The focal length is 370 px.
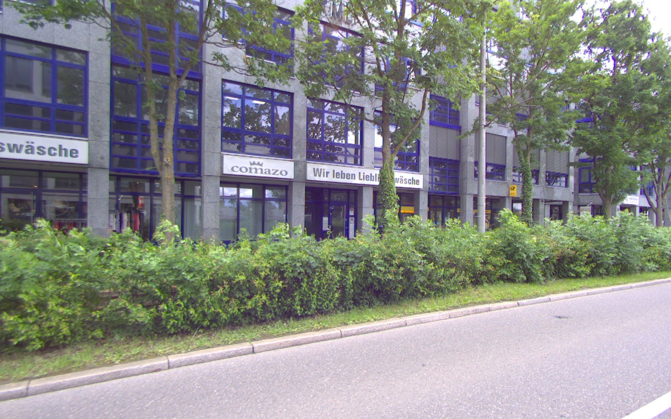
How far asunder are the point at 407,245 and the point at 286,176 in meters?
10.3

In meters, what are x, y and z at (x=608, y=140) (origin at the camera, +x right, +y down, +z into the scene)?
(14.36, -3.49, 19.98)

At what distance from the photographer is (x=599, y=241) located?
10.1 metres

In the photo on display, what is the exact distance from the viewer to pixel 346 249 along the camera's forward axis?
20.3 ft

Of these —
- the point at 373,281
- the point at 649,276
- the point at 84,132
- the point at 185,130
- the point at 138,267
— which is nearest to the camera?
the point at 138,267

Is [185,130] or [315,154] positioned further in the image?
[315,154]

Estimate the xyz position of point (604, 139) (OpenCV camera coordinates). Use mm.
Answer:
(14112, -3530, 19921)

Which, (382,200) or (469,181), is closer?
(382,200)

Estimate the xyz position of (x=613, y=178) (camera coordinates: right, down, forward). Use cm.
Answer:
(1566, -168, 2135)

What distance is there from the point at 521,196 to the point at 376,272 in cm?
1484

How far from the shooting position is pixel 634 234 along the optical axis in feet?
36.8

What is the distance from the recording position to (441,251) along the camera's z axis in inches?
284

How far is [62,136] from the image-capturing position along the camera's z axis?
471 inches

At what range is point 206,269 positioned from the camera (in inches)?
188

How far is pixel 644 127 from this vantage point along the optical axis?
71.5ft

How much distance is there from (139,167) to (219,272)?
35.1 ft

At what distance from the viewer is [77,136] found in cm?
1213

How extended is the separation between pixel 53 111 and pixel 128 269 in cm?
1081

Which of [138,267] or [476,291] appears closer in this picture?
[138,267]

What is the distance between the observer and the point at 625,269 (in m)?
11.3

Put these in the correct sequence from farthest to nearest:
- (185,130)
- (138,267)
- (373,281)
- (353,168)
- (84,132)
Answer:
(353,168)
(185,130)
(84,132)
(373,281)
(138,267)

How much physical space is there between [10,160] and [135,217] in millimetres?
4468

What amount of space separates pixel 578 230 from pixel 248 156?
11.6 meters
